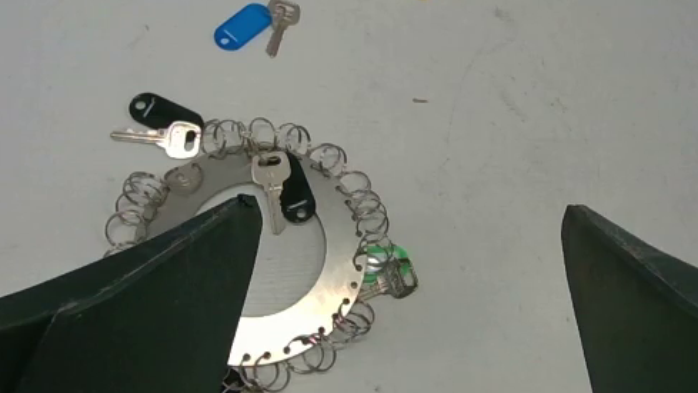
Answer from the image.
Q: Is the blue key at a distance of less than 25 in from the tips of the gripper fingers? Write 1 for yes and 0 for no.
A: 1
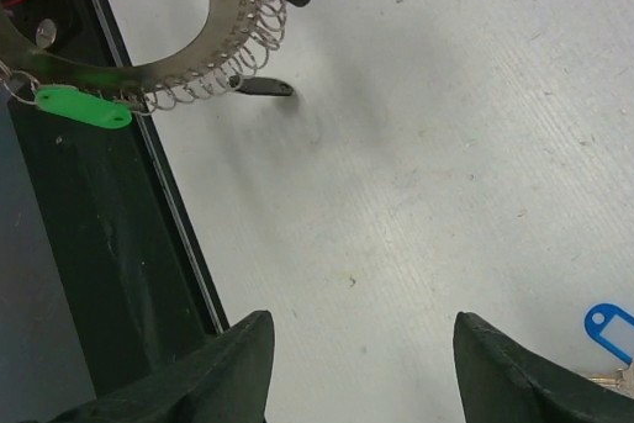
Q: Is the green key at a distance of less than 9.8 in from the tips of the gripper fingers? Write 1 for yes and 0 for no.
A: 1
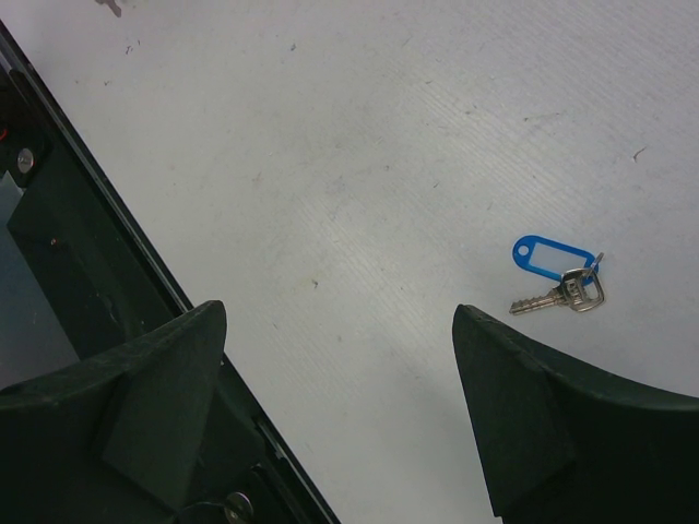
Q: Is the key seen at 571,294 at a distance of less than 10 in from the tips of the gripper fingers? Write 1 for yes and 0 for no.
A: 1
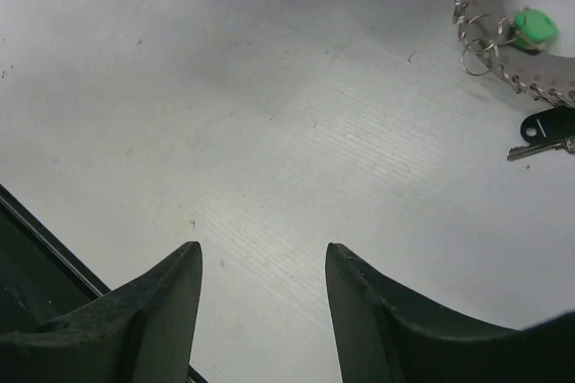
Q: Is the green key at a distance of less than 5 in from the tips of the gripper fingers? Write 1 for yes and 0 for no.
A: 0
